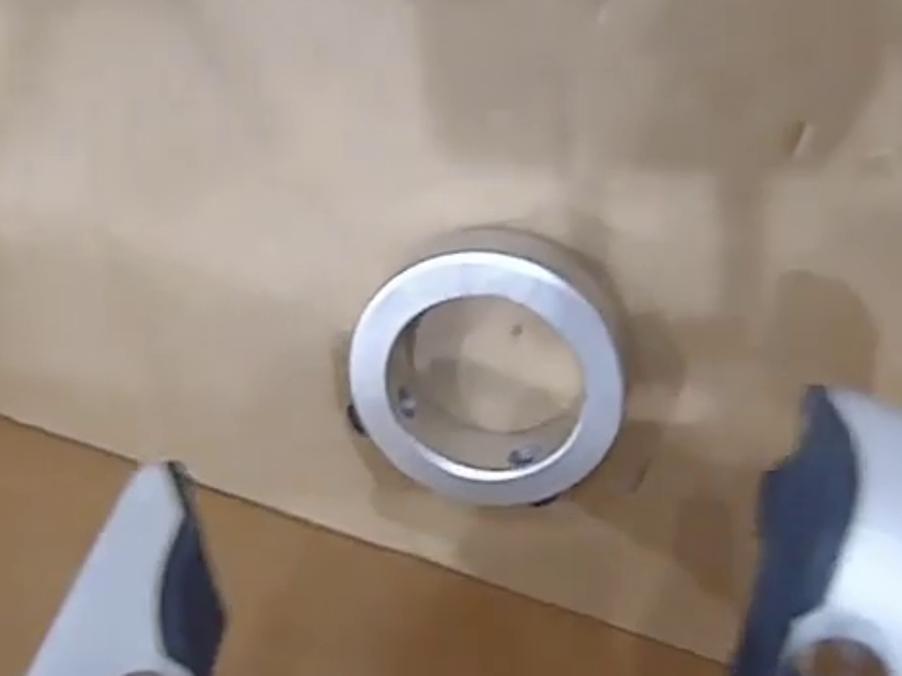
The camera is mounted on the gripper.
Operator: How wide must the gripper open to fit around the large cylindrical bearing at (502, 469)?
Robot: The estimated width of the large cylindrical bearing at (502, 469) is 5 centimeters.
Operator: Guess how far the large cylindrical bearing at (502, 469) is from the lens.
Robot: The large cylindrical bearing at (502, 469) lies at roughly 18 centimeters from the camera.
